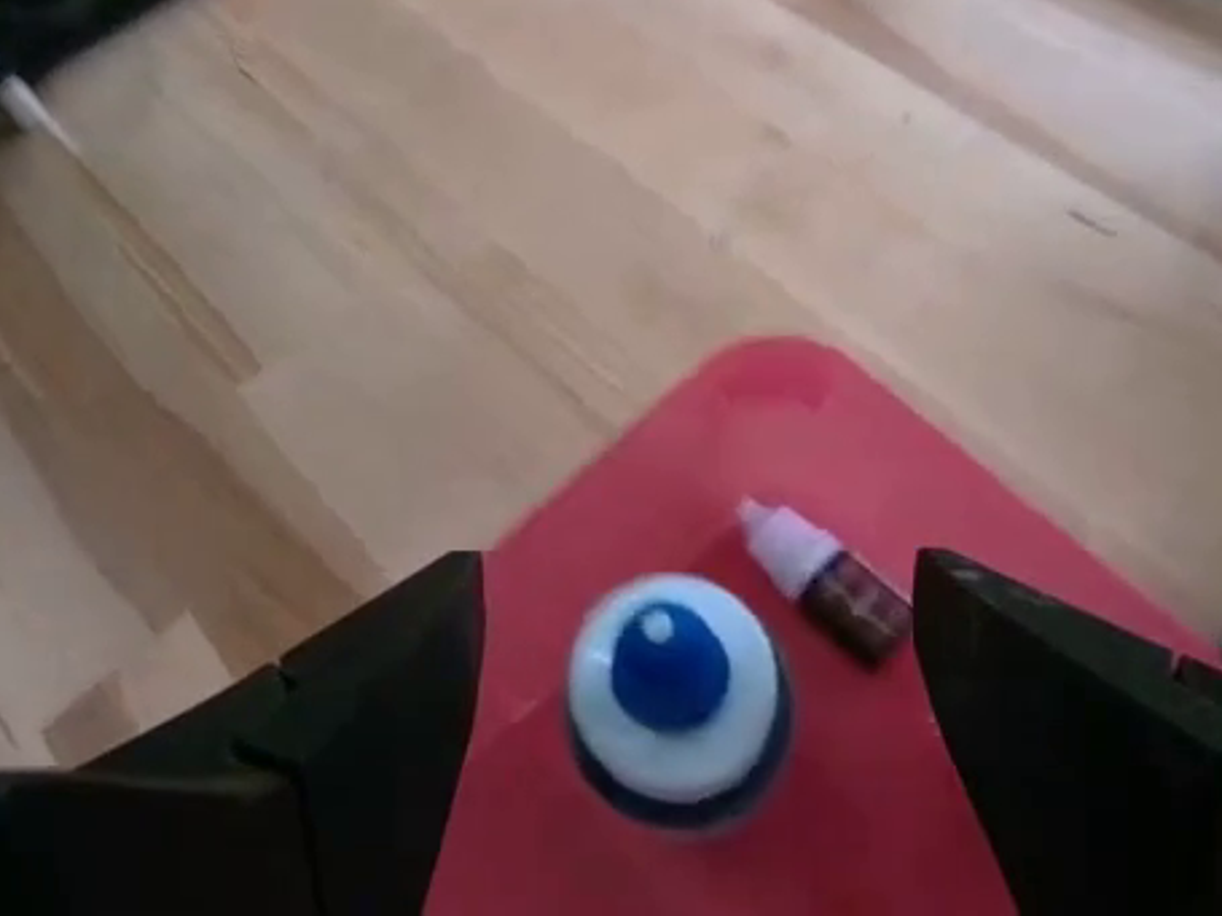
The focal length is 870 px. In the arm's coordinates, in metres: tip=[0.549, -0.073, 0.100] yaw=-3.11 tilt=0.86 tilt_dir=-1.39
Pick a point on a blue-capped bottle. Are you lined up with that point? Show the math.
Blue-capped bottle: at (680, 691)
Spot straight below the gripper: (716, 596)
Offset right in the picture ≈ -0.004 m
Offset up in the picture ≈ -0.013 m
Picture right, in the arm's axes = (cos(yaw), sin(yaw)) = (cos(-3.11), sin(-3.11)) = (-1.000, -0.032)
Picture up, in the arm's axes = (-sin(yaw), cos(yaw)) = (0.032, -1.000)
Move = offset right * picture right + offset up * picture up = -0.004 * (-1.000, -0.032) + (-0.013) * (0.032, -1.000) = (0.004, 0.013) m
Goal = tip + move = (0.549, -0.073) + (0.004, 0.013) = (0.553, -0.060) m
Distance to move = sqrt(0.004^2 + 0.013^2) = 0.014 m
Lined up (within 0.02 m)? 0.014 < 0.02, so yes
